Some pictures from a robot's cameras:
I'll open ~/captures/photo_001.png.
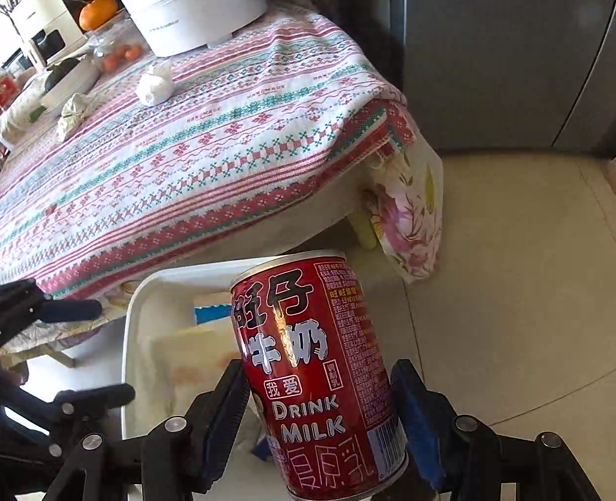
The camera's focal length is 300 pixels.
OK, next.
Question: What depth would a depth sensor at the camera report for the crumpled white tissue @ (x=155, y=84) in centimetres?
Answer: Around 30.6 cm.

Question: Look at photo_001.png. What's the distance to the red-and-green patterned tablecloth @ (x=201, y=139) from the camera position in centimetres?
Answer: Around 26.8 cm.

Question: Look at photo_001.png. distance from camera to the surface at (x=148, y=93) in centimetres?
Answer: Around 30.9 cm.

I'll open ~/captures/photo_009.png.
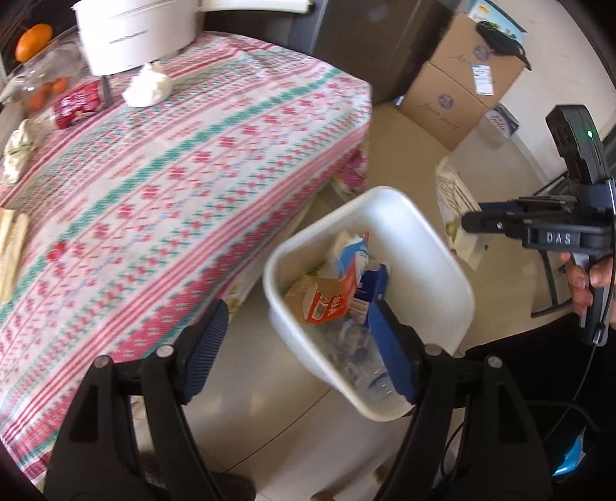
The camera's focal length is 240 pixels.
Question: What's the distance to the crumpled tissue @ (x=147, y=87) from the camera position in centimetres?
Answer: Around 18.6 cm.

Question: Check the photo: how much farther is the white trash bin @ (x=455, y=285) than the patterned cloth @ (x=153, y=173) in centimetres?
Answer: Around 9.8 cm.

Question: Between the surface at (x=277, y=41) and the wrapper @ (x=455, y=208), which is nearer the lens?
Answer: The wrapper @ (x=455, y=208).

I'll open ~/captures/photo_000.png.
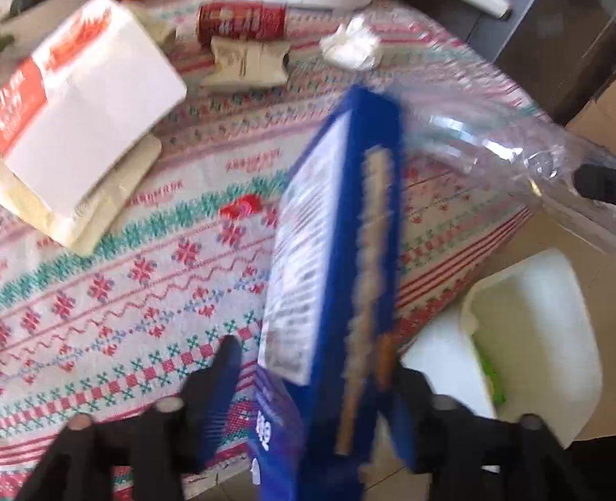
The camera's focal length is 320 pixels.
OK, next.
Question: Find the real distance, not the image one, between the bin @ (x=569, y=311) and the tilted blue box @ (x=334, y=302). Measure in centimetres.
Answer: Around 40.1 cm.

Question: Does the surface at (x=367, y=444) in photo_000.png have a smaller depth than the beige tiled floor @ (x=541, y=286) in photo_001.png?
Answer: Yes.

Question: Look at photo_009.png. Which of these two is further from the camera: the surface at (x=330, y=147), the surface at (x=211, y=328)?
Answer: The surface at (x=330, y=147).

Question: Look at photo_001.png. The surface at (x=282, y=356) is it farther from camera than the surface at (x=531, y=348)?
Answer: No.

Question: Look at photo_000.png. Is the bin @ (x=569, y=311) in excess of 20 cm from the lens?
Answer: Yes.

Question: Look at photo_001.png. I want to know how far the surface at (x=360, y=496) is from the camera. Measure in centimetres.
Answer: Around 7.2 cm.

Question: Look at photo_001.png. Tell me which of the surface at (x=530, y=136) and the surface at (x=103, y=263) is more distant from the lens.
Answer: The surface at (x=530, y=136).

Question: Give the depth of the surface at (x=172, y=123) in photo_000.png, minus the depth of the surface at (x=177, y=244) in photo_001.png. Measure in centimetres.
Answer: -3.9 cm.

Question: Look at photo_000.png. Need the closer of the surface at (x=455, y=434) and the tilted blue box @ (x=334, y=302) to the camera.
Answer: The surface at (x=455, y=434).

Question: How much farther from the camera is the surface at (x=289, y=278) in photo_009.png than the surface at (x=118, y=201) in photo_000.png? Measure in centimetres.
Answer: 7.2 cm.

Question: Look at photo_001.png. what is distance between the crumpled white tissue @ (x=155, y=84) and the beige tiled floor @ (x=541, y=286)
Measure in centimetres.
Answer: Around 69.0 cm.

